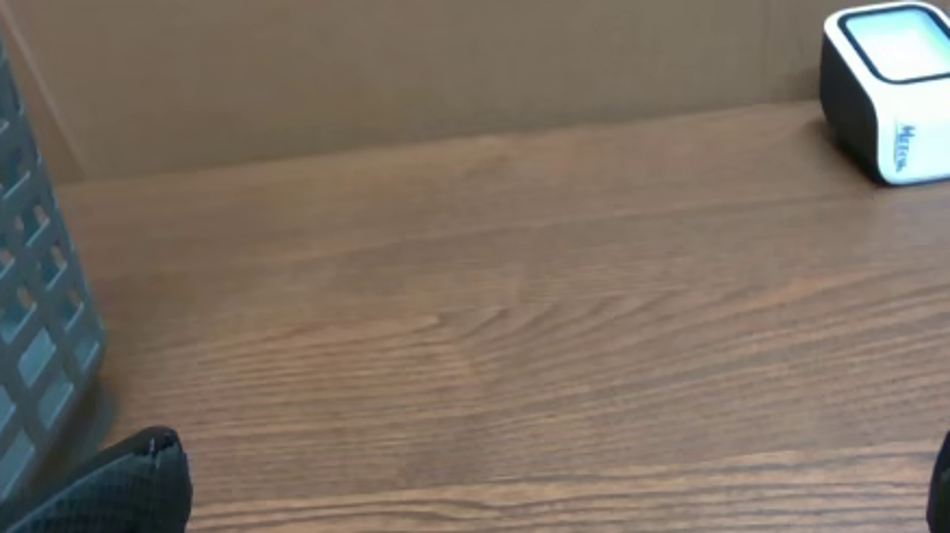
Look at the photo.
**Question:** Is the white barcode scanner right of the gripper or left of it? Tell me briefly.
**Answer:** Hmm, right.

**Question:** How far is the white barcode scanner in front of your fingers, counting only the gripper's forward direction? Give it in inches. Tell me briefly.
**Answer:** Roughly 14.7 inches ahead of the tips.

